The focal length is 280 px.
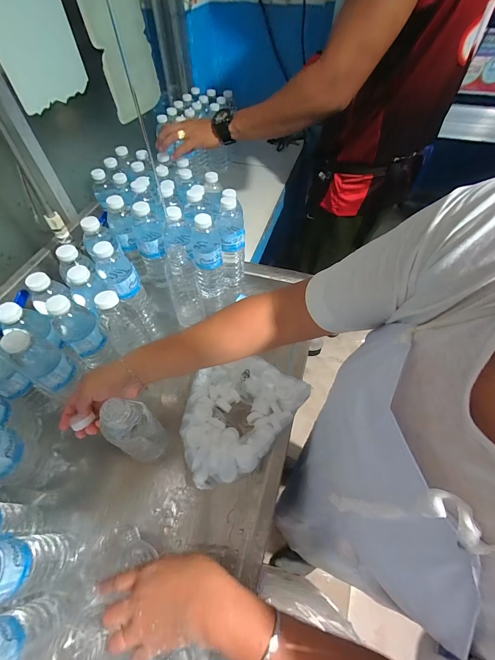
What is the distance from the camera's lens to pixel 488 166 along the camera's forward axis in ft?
3.642

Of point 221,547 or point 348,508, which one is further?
point 221,547

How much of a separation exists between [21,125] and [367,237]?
1009 millimetres

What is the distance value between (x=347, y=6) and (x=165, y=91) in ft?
2.545

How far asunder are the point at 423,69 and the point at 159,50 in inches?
33.78

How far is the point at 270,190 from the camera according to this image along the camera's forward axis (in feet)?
3.492

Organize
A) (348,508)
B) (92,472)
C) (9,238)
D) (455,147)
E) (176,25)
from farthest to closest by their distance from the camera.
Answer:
(455,147)
(176,25)
(9,238)
(92,472)
(348,508)

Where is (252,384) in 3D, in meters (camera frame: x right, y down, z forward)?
(0.010, 0.102, 0.526)

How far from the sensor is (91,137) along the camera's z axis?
70.9 cm

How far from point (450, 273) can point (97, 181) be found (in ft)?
2.601

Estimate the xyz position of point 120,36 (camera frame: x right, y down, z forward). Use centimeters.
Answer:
(-33.5, -77.4, 75.0)

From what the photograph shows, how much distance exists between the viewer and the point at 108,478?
1.708 ft

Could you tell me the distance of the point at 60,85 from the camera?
0.626 m

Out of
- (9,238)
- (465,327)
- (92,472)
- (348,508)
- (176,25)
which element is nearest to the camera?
(465,327)

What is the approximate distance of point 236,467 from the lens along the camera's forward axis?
45.7cm

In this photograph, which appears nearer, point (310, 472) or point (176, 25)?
point (310, 472)

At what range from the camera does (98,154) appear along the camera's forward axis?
0.734m

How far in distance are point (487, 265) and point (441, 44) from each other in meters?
0.676

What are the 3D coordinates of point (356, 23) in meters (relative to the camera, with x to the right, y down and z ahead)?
(0.206, -0.582, 0.540)

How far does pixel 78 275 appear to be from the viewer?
1.483 ft

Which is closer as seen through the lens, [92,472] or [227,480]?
[227,480]

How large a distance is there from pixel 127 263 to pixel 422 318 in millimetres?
476

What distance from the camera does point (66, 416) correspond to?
0.421 m
